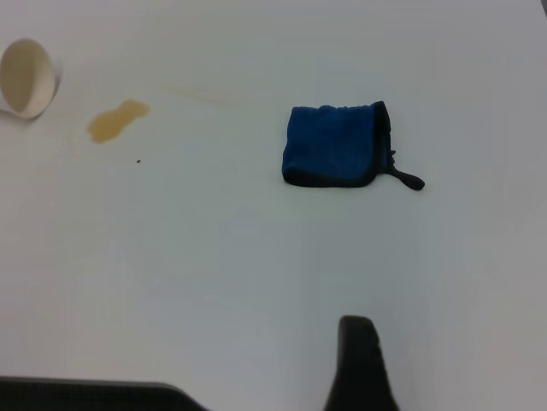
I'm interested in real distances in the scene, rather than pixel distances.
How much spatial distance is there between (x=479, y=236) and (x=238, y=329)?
0.850 ft

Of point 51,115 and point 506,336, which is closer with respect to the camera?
point 506,336

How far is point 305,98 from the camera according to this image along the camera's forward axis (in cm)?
63.9

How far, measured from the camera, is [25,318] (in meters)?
0.499

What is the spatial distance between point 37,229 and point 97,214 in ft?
0.204

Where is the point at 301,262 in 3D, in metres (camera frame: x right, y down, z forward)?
(0.033, 0.053, 0.521)

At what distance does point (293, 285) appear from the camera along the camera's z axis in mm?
507

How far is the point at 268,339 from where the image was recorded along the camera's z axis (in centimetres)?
48.0

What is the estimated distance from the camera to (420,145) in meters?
0.595

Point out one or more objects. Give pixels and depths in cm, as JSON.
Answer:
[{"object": "tea stain", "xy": [117, 121], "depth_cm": 63.0}, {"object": "blue rag", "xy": [335, 145], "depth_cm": 58.6}]

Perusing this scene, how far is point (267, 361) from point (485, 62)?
464mm

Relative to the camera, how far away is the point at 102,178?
585 mm

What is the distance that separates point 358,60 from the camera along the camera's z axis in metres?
0.672

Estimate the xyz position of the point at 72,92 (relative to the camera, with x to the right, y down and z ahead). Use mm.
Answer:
(-247, -147, 658)

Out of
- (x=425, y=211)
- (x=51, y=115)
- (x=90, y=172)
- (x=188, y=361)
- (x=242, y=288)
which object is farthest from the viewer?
(x=51, y=115)

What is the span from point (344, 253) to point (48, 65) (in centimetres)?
44.2

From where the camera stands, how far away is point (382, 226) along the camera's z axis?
540 millimetres

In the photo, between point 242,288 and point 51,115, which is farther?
point 51,115
